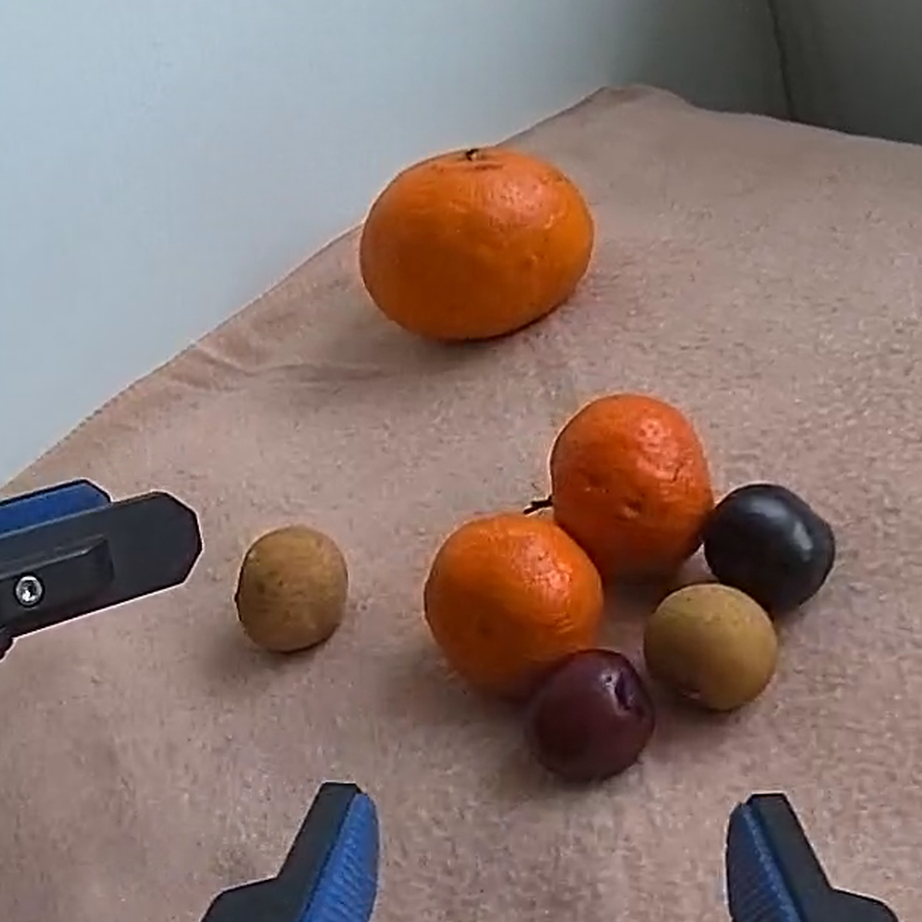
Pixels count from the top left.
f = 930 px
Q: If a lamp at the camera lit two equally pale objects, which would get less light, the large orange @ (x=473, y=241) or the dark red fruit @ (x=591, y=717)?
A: The large orange.
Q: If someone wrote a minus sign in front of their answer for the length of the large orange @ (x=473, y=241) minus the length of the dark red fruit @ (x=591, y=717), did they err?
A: Yes.
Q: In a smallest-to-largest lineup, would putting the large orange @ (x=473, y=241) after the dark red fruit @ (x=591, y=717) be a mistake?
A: No.
